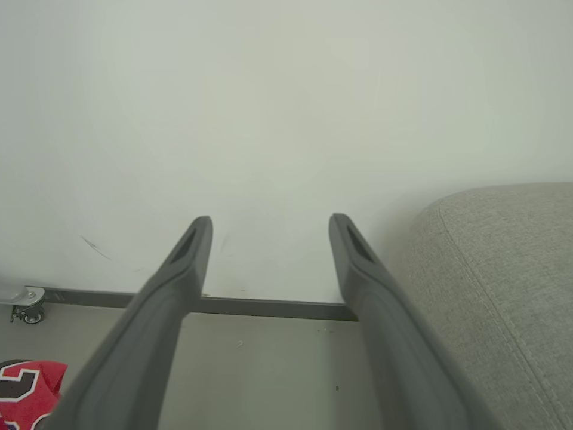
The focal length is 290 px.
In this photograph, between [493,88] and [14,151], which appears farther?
[14,151]

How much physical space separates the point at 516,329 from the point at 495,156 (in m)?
0.246

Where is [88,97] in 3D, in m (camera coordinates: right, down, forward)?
(-0.264, -0.158, 0.361)

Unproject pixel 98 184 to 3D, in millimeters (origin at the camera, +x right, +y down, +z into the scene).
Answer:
(-303, -50, 443)

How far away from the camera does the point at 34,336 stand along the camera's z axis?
0.560 meters

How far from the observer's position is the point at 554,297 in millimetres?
209

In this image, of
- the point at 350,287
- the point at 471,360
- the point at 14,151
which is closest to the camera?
the point at 350,287

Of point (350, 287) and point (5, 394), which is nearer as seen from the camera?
point (350, 287)

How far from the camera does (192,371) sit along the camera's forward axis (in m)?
0.512

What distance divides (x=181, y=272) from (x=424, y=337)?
6.1 centimetres

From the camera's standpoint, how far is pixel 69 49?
1.074 ft

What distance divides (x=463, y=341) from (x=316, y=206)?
25.0cm

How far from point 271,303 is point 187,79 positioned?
0.424 meters

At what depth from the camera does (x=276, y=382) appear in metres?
0.499

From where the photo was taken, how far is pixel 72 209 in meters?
0.478

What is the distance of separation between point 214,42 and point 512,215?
34.6 centimetres

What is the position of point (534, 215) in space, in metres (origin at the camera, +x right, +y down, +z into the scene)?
(0.218, 0.001, 0.275)

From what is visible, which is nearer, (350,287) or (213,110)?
(350,287)

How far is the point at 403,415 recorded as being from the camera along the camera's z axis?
57mm

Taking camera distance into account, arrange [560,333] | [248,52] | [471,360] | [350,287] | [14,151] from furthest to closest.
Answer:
[14,151]
[248,52]
[471,360]
[560,333]
[350,287]

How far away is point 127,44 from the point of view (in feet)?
1.062

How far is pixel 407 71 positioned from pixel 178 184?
13.02 inches

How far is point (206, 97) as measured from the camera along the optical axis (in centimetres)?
35.6
